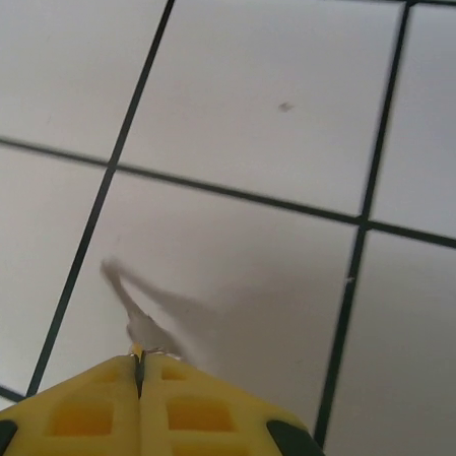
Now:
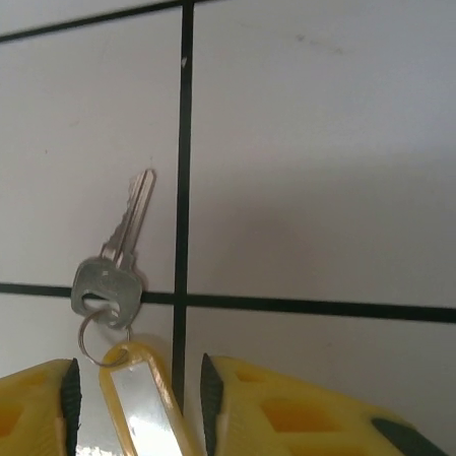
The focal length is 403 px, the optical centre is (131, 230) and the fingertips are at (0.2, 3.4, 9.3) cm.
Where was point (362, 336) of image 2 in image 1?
out of view
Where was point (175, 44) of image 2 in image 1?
[342, 258]
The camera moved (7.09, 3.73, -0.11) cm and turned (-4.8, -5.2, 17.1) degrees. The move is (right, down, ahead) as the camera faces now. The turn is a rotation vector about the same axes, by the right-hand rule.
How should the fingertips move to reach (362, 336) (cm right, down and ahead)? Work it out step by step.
In image 1: out of view, so can't triangulate
Estimated depth: about 10.6 cm
Right of the camera = (x - centre x) * depth / focal length = (362 - 131) * 10.6 / 403 = 6.1 cm
Down from the camera = (y - centre y) * depth / focal length = (336 - 230) * 10.6 / 403 = 2.8 cm
Offset = (right, down, depth) - fingertips = (6.1, 2.8, 10.6) - (0.2, 3.4, 9.3) = (5.9, -0.6, 1.3) cm
Would the fingertips close on that exact spot? no
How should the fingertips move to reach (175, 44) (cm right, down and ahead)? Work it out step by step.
In image 1: (342, 258)
Lens distortion: small
With the camera's turn undone = (342, 258) rotated by (4.8, 5.2, -17.1) degrees = (385, 153)
Disparity in x = 385 - 175 = 210 px
Pixels from centre = 385 - 131 = 254 px
Depth = (focal length * move right - pixels from centre * move ahead) / disparity = (403 * 7.09 - 254 * (-0.11)) / 210 = (2857.27 - (-27.94)) / 210 = 2885.21 / 210 = 13.7 cm
Right of the camera = (x - centre x) * depth / focal length = (175 - 131) * 13.7 / 403 = 1.5 cm
Down from the camera = (y - centre y) * depth / focal length = (44 - 230) * 13.7 / 403 = -6.3 cm
Offset = (right, down, depth) - fingertips = (1.5, -6.3, 13.7) - (0.2, 3.4, 9.3) = (1.3, -9.7, 4.4) cm
Would the fingertips close on that exact spot? no
